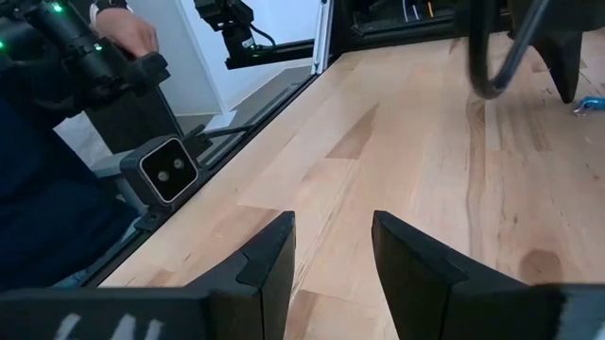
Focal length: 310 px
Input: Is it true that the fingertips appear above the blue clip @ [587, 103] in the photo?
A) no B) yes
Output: A
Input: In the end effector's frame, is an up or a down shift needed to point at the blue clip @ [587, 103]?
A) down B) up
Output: B
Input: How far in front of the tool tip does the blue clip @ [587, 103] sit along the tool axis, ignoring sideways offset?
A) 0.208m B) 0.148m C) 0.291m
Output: B
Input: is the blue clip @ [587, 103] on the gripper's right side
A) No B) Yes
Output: B
